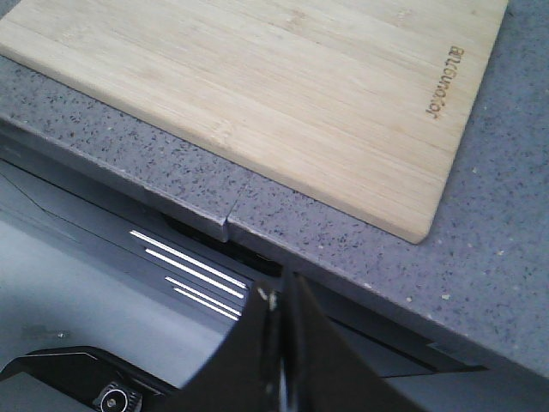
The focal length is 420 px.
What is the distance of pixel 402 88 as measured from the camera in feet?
0.974

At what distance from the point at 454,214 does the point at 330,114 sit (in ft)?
0.341

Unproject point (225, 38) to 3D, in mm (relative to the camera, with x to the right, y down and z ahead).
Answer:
(-34, -115, 310)

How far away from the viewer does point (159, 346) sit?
1090 mm

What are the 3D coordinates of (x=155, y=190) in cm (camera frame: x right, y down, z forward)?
(-7.6, -0.4, 27.7)

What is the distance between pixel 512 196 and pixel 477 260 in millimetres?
55

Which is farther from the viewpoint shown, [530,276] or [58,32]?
[58,32]

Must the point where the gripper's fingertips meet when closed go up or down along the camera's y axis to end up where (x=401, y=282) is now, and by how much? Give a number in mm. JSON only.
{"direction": "down", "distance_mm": 21}

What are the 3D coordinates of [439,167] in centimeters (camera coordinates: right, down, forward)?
(10.8, -1.8, 27.3)

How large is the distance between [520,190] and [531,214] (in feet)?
0.056

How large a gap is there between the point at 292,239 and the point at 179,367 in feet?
3.065

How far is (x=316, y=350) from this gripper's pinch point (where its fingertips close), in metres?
0.039

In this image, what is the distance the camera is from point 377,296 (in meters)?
0.257

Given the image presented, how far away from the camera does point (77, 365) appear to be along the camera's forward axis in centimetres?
100.7

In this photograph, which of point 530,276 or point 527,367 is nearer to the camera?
point 527,367

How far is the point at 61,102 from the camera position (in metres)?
0.299

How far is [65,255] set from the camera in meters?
1.181

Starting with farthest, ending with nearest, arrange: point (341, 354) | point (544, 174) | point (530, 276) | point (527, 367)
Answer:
point (544, 174)
point (530, 276)
point (527, 367)
point (341, 354)

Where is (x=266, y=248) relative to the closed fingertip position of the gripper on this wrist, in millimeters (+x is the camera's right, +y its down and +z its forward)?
(-7, 3, 162)

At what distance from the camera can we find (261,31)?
314 millimetres

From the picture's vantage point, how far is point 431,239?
0.269 meters

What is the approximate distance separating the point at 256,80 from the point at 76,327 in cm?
104.4

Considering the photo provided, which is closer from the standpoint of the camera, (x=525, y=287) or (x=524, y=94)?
(x=525, y=287)

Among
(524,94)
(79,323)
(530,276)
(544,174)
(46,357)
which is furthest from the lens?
(79,323)

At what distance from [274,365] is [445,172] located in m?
0.221

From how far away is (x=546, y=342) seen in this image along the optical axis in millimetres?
247

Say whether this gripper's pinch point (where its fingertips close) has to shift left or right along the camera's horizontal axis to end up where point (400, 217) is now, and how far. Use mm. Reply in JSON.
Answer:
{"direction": "right", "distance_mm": 75}
